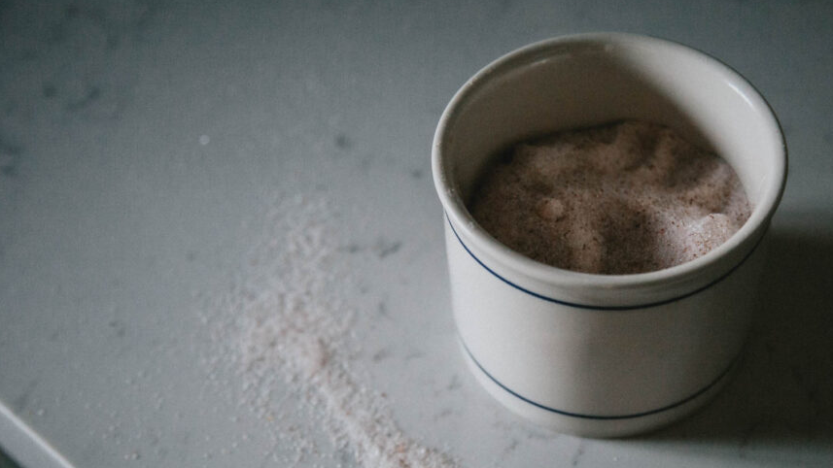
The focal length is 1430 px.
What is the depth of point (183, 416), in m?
0.48
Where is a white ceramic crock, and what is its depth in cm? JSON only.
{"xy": [603, 317], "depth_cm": 40.7}
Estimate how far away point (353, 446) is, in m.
0.47
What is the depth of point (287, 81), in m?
0.58
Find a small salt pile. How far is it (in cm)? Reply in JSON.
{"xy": [372, 428], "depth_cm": 47.2}
